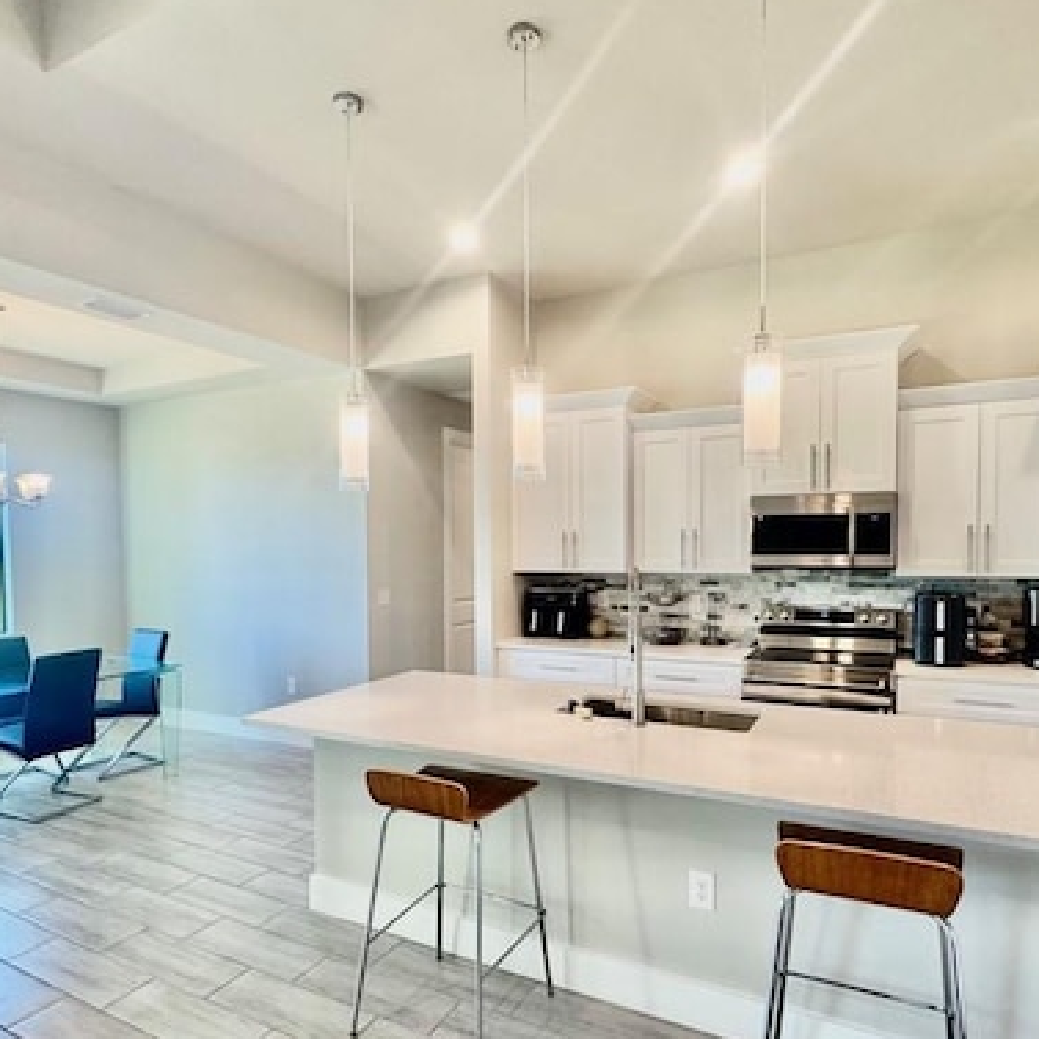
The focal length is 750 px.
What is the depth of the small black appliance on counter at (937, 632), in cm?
360.0
